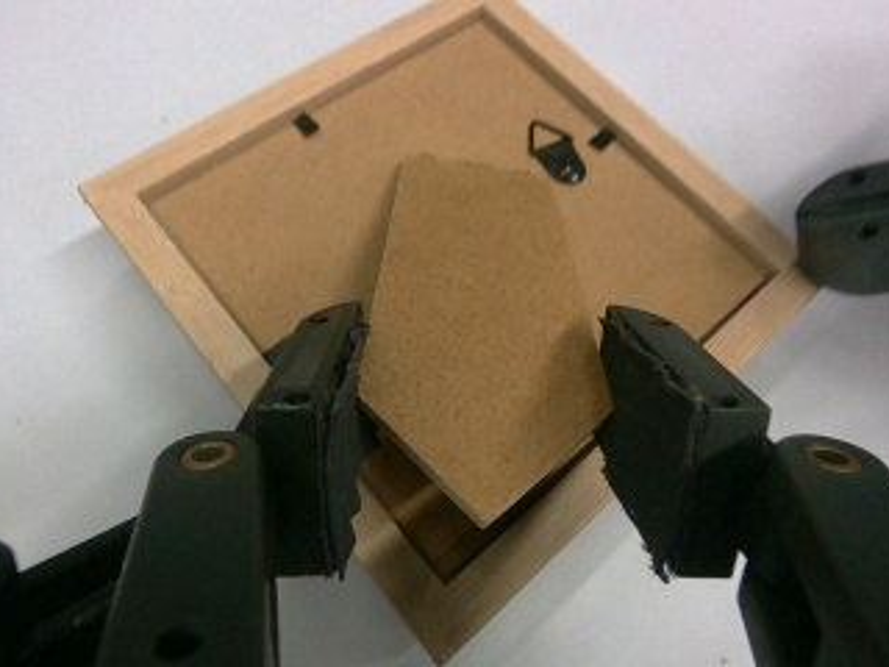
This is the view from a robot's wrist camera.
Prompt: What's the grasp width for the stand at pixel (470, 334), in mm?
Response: 36 millimeters.

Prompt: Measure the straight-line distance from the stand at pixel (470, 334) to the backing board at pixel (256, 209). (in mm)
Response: 67 millimeters.

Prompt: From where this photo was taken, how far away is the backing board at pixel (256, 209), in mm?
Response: 135 millimeters.

